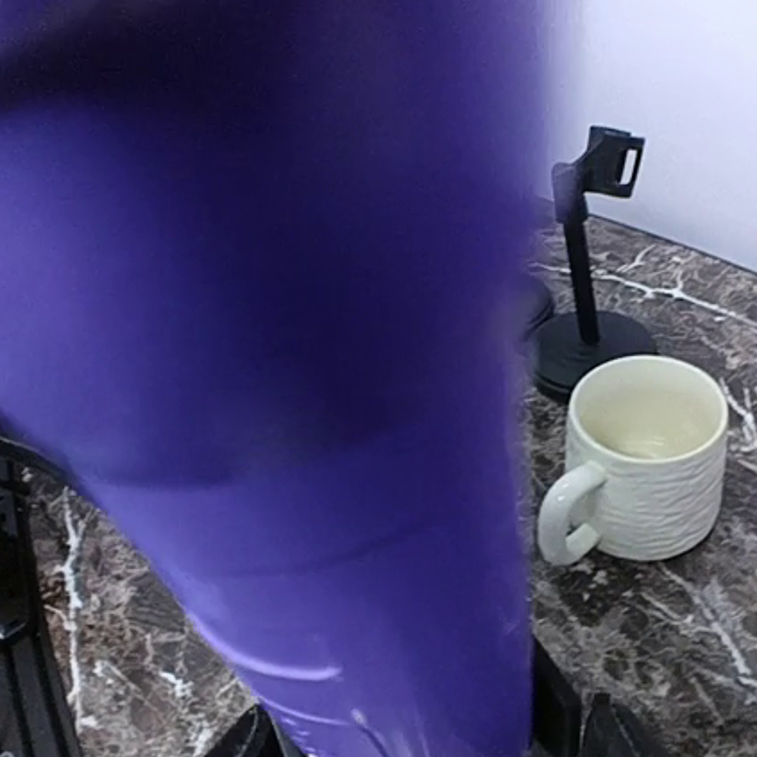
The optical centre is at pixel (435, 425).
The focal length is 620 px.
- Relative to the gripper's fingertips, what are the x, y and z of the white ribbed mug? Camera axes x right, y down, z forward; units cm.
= (10.7, -1.5, 22.0)
